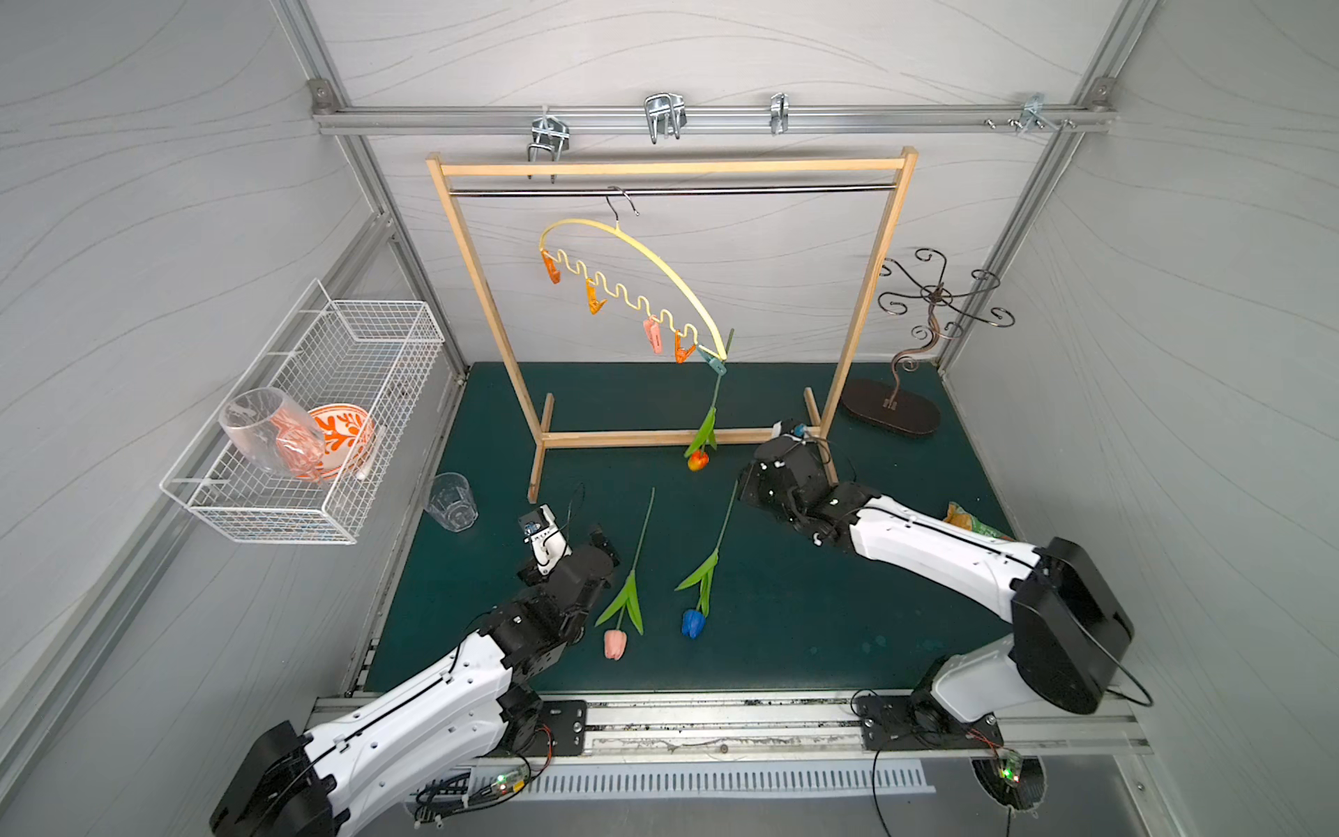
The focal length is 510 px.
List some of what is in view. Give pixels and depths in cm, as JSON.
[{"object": "blue tulip flower", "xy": [694, 620], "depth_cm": 82.5}, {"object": "metal hook bracket", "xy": [551, 132], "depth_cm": 80.4}, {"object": "aluminium top rail", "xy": [330, 117], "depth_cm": 79.0}, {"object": "metal hook bracket", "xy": [665, 111], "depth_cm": 78.5}, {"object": "pink tulip flower", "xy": [615, 641], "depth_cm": 80.9}, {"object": "clear faceted drinking glass", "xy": [452, 505], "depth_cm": 98.4}]
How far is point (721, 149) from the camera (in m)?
0.886
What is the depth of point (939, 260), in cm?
96.7
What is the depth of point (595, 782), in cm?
71.2
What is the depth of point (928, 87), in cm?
81.9
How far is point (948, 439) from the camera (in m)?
1.127
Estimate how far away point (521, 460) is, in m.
1.034
